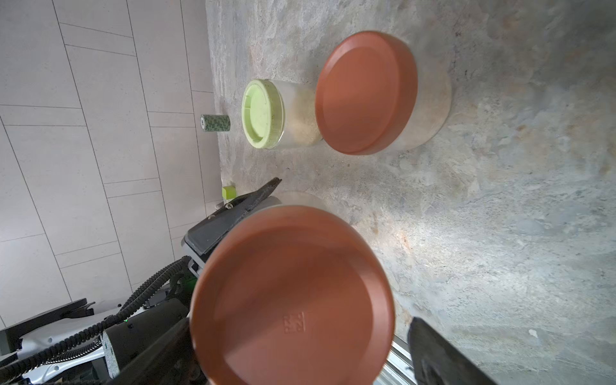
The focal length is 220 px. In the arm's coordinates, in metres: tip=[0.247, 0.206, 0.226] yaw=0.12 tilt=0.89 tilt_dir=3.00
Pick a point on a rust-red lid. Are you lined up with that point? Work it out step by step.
Rust-red lid: pixel (293, 300)
Spot straight below the gripper: (299, 327)
Offset right in the image ≈ 0.003 m
Offset up in the image ≈ 0.017 m
Image right, in the arm's axes = (cos(yaw), sin(yaw)) = (cos(0.12), sin(0.12)) = (0.993, 0.120)
Image up, in the arm's axes = (-sin(yaw), cos(yaw)) = (-0.120, 0.993)
Move = offset right × image right + offset up × image up = 0.003 × (0.993, 0.120) + 0.017 × (-0.120, 0.993) = (0.001, 0.017) m
Target = tip + move = (0.247, 0.206) + (0.001, 0.017) = (0.248, 0.223) m
Distance to move = √(0.001² + 0.017²) = 0.017 m
Lined up (within 0.02 m)? 0.017 < 0.02, so yes
